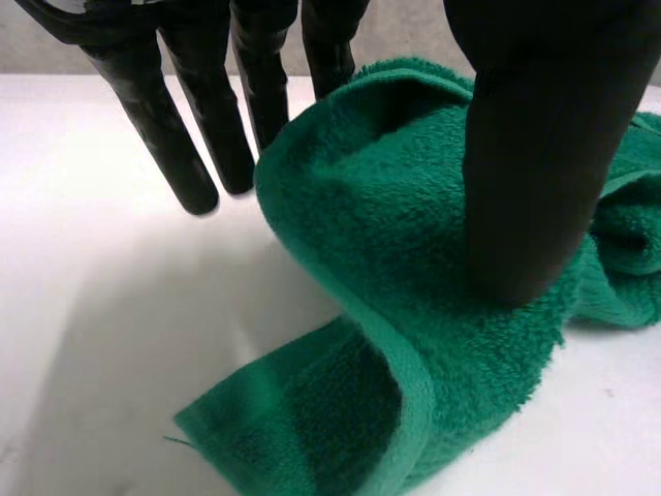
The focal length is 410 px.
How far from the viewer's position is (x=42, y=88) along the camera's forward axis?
48.4 cm

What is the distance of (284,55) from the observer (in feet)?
2.017

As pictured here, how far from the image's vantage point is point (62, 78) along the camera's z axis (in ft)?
1.718

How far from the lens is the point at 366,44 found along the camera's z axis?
638mm

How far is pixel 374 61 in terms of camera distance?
65.1 cm

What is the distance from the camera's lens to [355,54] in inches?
25.25

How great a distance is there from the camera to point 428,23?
2.117 feet

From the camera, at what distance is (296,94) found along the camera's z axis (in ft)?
1.818
